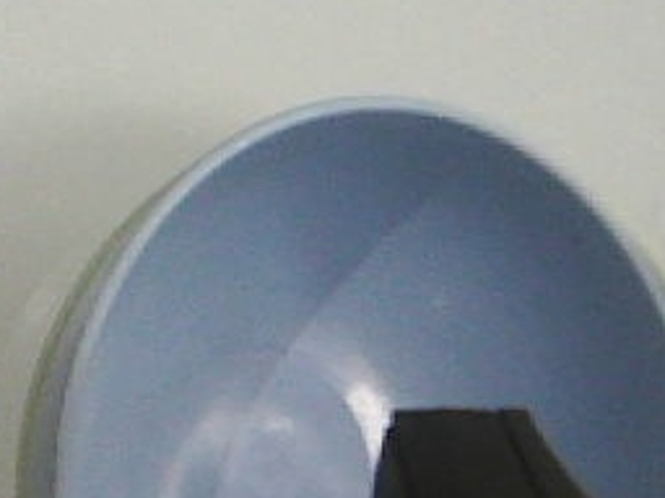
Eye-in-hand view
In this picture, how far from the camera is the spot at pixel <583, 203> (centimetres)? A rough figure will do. Its depth is about 25 centimetres.
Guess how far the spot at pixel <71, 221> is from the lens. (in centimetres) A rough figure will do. Around 27 centimetres.
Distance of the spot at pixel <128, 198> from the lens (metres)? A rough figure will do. 0.28 metres or so.
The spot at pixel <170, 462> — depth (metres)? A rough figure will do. Around 0.25 metres.
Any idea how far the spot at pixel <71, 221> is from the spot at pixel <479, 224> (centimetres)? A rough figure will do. Just about 9 centimetres.
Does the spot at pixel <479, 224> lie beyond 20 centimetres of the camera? Yes.
